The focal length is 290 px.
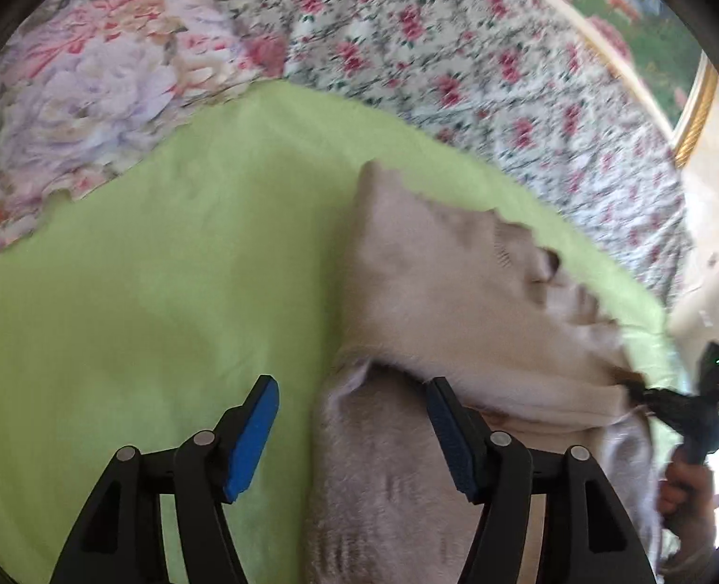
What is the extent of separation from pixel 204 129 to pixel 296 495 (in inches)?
14.00

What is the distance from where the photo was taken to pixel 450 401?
0.09 metres

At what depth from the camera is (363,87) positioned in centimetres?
35.7

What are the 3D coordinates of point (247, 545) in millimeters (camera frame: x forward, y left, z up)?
(93, 54, -122)

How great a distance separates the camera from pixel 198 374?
0.456ft

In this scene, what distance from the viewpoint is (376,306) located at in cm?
17.8

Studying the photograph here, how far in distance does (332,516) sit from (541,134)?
22.00 inches

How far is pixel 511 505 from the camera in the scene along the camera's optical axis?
45 mm

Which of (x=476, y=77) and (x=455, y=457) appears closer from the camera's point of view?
(x=455, y=457)

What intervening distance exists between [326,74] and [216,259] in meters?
0.35

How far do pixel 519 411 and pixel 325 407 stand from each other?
0.14m

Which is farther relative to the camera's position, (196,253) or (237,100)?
(237,100)

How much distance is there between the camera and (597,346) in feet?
1.09

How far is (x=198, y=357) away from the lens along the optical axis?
0.476 ft

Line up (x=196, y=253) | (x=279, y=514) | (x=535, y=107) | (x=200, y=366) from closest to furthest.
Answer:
1. (x=279, y=514)
2. (x=200, y=366)
3. (x=196, y=253)
4. (x=535, y=107)

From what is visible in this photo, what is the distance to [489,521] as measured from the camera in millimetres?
43

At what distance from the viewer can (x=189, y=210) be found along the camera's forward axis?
20.3cm

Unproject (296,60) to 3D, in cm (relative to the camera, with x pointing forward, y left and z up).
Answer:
(33.1, 9.2, 35.3)

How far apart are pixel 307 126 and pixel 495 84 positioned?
0.944ft

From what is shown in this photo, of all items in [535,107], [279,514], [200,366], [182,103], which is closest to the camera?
[279,514]

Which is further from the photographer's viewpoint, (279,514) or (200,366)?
(200,366)

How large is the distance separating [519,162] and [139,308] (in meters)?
0.55

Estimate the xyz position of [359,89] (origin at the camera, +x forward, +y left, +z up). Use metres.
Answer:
(0.360, -0.002, 0.303)
